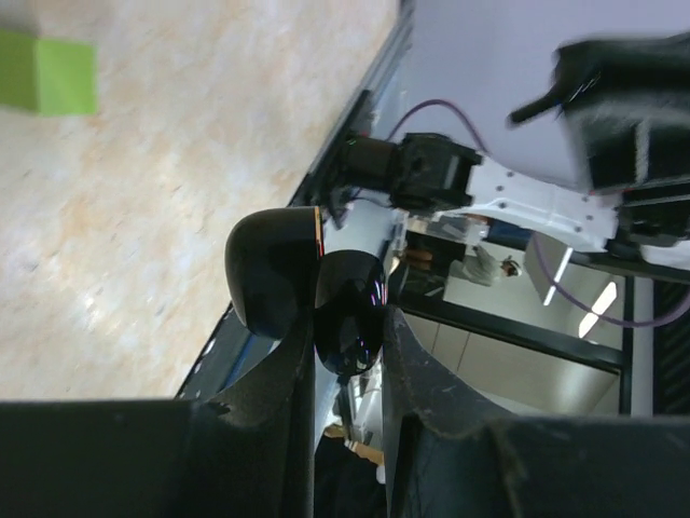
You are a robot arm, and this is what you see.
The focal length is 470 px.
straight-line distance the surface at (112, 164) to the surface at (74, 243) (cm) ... 4.2
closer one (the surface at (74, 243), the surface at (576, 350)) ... surface at (74, 243)
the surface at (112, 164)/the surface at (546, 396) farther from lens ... surface at (546, 396)
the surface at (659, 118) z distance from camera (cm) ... 16.0
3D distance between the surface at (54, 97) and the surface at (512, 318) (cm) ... 474.6
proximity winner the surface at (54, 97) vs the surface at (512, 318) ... surface at (54, 97)
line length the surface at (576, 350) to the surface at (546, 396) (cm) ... 52.8
